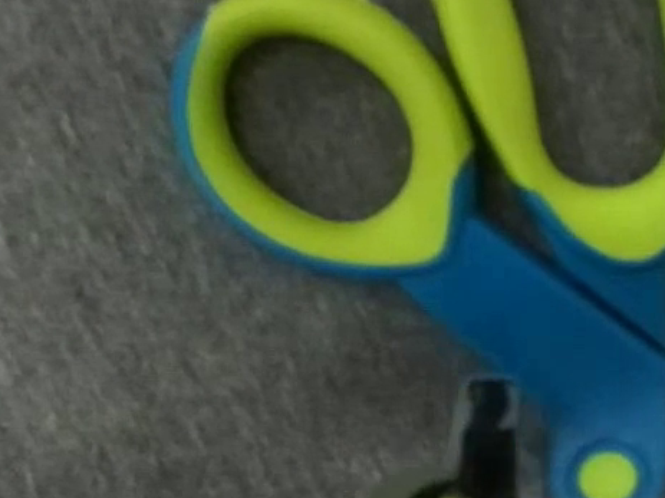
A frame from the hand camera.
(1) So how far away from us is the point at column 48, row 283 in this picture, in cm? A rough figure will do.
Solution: Roughly 19 centimeters from the viewpoint.
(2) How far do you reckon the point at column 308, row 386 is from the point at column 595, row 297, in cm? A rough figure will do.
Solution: Approximately 5 centimeters.
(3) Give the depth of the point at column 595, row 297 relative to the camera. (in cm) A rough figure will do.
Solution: 17 centimeters.
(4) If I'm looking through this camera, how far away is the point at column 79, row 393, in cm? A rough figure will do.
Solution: It's about 20 centimeters away.
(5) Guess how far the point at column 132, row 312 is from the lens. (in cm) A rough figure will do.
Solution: About 19 centimeters from the camera.
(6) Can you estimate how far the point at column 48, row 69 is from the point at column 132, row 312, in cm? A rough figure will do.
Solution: Around 4 centimeters, point to point.
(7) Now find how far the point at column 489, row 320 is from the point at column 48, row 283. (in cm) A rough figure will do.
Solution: Estimated: 8 centimeters.
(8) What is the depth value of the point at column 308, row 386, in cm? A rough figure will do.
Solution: About 19 centimeters from the camera.
